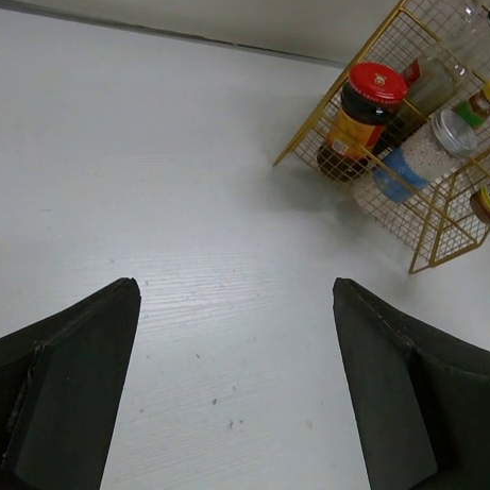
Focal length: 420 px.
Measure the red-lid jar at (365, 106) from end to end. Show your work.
True size: about 14.4 cm
Opposite edges: (331, 176), (386, 66)
Apparent size = sqrt((386 - 331)^2 + (176 - 66)^2) = 123 px
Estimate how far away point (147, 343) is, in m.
0.397
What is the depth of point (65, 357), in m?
0.092
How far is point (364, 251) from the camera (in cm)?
57.4
